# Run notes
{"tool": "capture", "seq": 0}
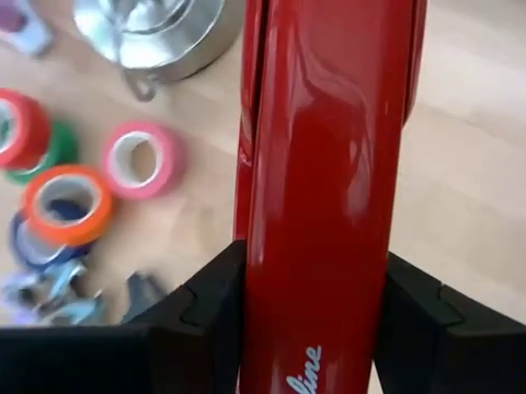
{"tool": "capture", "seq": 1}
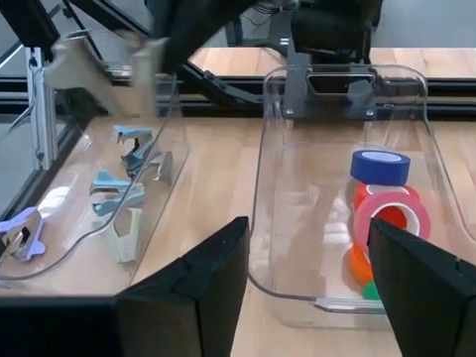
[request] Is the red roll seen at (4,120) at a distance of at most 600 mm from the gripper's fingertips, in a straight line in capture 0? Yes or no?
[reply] yes
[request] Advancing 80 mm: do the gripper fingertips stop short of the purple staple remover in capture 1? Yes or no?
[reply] yes
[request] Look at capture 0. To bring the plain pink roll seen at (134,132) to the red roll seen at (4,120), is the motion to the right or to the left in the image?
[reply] left
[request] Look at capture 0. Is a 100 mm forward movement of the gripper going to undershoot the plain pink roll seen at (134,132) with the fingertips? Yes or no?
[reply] yes
